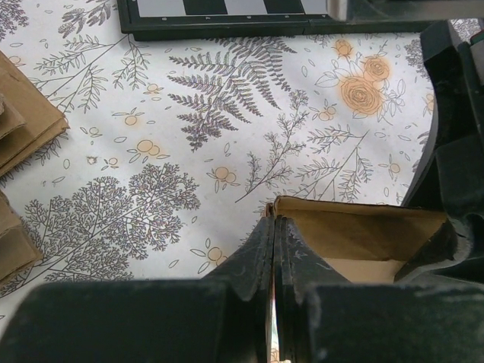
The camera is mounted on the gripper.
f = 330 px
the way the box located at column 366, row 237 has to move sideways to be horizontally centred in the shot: left.
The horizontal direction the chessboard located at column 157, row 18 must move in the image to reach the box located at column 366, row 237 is right.
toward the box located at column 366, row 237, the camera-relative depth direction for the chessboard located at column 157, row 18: closer
